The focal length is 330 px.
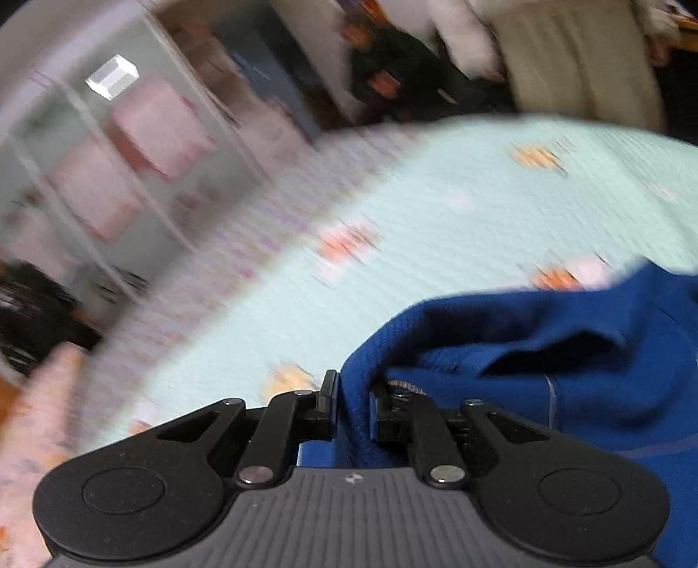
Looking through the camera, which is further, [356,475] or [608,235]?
[608,235]

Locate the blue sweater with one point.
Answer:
[567, 363]

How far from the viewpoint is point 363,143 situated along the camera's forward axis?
968mm

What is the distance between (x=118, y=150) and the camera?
5.122 ft

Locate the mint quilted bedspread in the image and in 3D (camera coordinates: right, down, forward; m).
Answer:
[436, 219], at (0.132, -0.122, 0.484)

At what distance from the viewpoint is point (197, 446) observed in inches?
2.52

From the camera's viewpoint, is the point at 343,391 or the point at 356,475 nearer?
the point at 356,475

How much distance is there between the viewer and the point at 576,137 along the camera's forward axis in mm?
427

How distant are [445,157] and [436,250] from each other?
29.8cm

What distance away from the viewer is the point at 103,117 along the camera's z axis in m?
1.402

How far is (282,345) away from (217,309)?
290mm

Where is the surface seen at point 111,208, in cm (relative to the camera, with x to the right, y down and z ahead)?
(-162.8, -60.0, 167.7)

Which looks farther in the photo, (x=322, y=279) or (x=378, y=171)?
(x=378, y=171)

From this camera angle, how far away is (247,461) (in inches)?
2.44

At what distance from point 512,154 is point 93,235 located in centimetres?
238.4

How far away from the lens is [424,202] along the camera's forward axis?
1.761ft

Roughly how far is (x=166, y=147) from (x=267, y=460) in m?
2.280

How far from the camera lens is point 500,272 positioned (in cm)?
35.0

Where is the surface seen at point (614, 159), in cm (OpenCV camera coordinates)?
(41.2, -21.6, 34.6)
